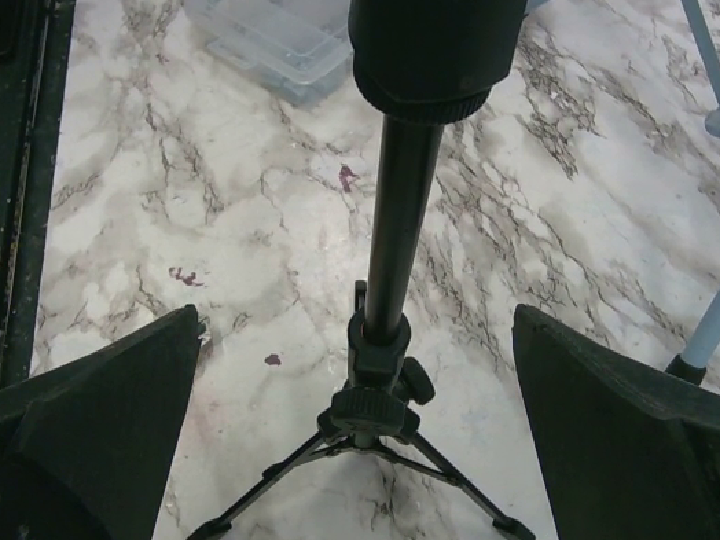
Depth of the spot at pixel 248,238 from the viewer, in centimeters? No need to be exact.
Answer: Approximately 37 cm.
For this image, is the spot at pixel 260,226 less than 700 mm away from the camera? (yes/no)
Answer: yes
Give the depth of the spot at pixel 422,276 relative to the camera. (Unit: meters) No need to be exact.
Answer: 0.36 m, roughly.
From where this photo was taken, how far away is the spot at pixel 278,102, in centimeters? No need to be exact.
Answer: 43 cm or so.
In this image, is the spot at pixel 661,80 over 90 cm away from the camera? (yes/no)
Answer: no
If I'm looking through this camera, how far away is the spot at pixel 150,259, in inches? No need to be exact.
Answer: Estimated at 14 in.
